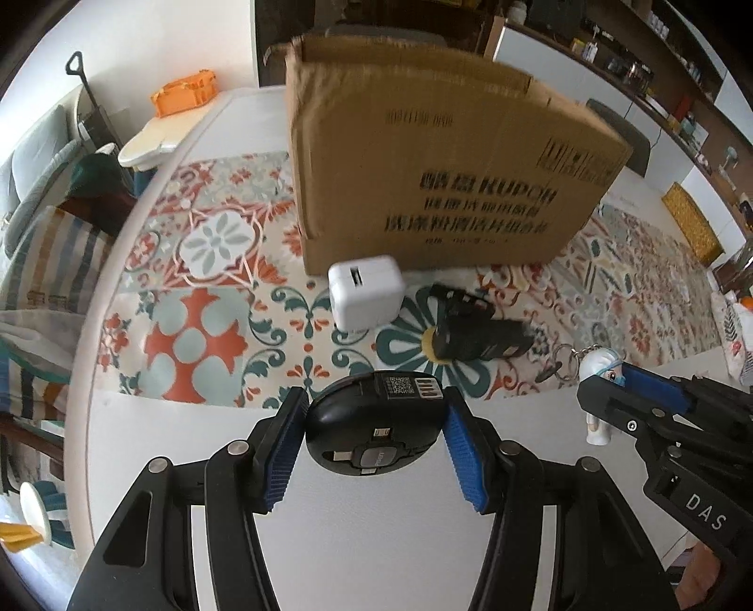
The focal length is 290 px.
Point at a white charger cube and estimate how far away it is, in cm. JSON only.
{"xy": [365, 294], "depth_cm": 16.8}
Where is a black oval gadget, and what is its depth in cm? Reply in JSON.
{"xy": [374, 423], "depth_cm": 9.7}
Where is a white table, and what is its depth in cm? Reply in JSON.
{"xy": [377, 541], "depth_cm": 14.1}
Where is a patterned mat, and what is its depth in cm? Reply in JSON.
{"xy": [207, 301], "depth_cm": 20.1}
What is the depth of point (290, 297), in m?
0.211
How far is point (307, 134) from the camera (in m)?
0.108
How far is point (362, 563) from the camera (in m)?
0.133
